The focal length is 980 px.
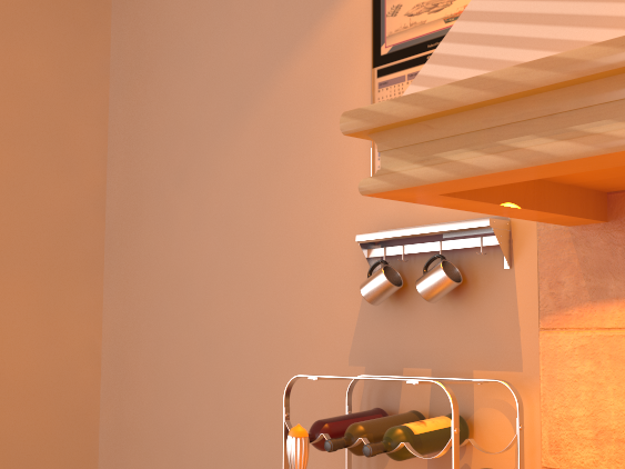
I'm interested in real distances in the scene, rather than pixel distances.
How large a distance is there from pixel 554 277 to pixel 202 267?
4.52 ft

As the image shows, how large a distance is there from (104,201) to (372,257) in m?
1.42

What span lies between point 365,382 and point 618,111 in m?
1.34

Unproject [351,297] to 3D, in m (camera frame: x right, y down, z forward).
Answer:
(0.10, 0.16, 2.51)

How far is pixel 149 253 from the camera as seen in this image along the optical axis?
10.7 feet

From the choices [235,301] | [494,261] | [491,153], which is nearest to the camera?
[491,153]

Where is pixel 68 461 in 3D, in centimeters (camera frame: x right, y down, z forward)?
(-84, 78, 332)

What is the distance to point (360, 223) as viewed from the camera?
98.7 inches

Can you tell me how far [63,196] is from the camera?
11.1 ft

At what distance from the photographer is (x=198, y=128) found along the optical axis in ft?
10.2

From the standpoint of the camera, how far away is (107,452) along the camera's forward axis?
336 cm

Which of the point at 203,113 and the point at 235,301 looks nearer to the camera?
the point at 235,301

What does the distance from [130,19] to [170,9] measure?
0.87 feet

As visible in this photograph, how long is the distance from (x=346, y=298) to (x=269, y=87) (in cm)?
70

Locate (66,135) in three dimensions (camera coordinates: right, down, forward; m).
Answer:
(-0.87, -0.35, 3.42)

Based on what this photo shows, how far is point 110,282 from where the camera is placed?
3.44 metres

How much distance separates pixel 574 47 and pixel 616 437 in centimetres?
77

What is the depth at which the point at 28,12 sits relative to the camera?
337cm

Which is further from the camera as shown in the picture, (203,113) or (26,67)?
(26,67)

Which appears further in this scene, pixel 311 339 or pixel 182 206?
pixel 182 206

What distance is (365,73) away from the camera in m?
2.54

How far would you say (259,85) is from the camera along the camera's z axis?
2.88 meters

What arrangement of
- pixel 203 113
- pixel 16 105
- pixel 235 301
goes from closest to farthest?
pixel 235 301, pixel 203 113, pixel 16 105
